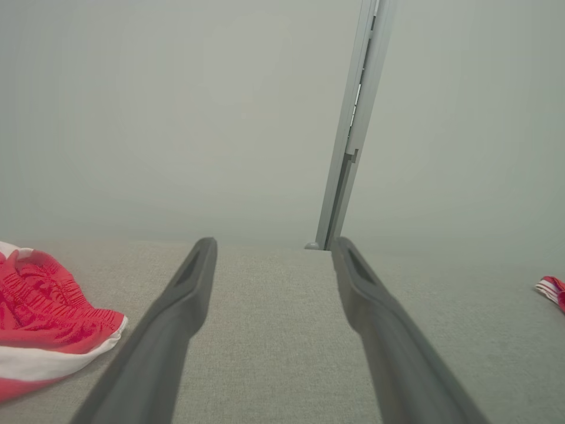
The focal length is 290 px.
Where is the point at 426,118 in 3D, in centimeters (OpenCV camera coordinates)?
(34.3, -22.3, 70.0)

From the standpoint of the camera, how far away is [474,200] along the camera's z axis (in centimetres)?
79.5

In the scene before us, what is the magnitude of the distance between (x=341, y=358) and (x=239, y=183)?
516 mm

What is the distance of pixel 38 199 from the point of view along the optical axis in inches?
26.43

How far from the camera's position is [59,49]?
566 mm

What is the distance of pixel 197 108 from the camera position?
2.089 ft

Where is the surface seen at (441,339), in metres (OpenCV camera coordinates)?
(0.170, 0.137, 0.304)

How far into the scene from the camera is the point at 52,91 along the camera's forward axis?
59.1 centimetres

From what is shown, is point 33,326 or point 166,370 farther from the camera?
point 33,326

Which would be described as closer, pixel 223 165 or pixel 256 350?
pixel 256 350

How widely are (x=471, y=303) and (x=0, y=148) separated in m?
0.950

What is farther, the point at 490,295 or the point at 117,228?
the point at 117,228

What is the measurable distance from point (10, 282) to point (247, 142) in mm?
507

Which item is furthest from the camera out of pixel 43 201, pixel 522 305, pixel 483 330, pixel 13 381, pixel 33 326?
pixel 43 201

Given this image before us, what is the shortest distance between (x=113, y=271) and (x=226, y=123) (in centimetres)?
41.6

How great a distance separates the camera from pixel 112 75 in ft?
1.952

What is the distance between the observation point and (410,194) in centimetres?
77.2

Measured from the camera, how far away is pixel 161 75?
0.605 meters

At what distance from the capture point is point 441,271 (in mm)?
459

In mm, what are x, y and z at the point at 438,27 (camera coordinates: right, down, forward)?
(334, -396, 629)

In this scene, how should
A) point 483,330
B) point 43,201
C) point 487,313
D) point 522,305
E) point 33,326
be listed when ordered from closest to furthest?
point 33,326, point 483,330, point 487,313, point 522,305, point 43,201

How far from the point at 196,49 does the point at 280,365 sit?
1.990 ft

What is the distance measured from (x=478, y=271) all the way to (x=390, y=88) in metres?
0.432
